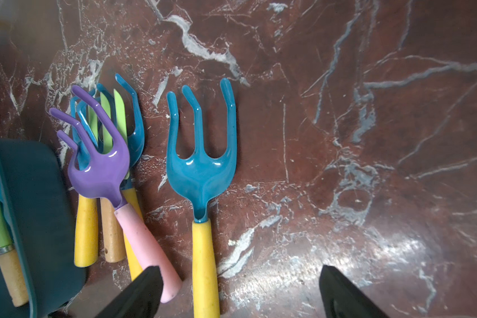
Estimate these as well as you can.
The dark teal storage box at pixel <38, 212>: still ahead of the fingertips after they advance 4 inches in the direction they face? yes
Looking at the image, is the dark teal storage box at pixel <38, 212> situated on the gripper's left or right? left
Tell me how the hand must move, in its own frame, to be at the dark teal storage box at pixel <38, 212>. left: 10.3 inches, down: 2.8 inches, forward: 5.1 inches
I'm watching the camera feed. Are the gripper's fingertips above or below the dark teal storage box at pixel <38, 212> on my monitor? below
